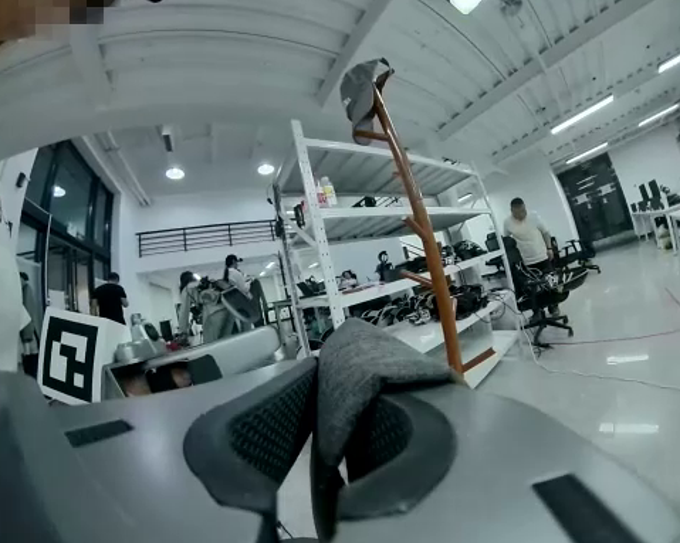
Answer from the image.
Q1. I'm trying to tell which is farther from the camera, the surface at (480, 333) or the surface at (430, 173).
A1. the surface at (480, 333)

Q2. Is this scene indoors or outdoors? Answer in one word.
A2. Indoors

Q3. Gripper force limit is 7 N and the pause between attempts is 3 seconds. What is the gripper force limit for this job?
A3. The gripper force limit is 7 N.

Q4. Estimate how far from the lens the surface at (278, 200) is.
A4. about 1.42 meters

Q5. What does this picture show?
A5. A gripper holds a piece of grey fabric in a large indoor workspace with a wooden coat stand, white metal shelves and several people in the background.

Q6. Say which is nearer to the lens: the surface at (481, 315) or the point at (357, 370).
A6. the point at (357, 370)

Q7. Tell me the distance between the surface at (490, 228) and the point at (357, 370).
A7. about 5.97 meters

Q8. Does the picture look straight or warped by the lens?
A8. It looks warped, with a wide-angle lens bending the lines of the room.

